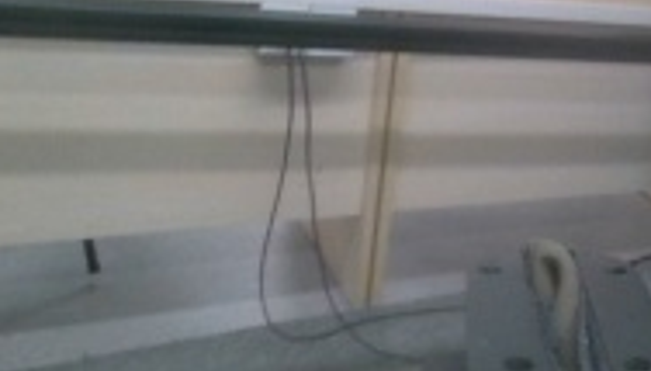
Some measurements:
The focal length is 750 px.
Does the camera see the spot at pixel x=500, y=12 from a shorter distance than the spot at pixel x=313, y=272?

Yes.

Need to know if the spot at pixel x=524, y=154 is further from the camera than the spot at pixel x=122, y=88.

Yes.

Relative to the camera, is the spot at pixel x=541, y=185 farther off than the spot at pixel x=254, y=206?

Yes.

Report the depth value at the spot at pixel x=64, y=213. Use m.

Close to 1.37 m.

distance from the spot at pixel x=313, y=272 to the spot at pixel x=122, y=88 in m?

They're about 0.62 m apart.

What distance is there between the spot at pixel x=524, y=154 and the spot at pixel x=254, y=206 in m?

approx 0.61 m

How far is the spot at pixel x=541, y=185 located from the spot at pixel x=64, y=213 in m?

Roughly 0.99 m.

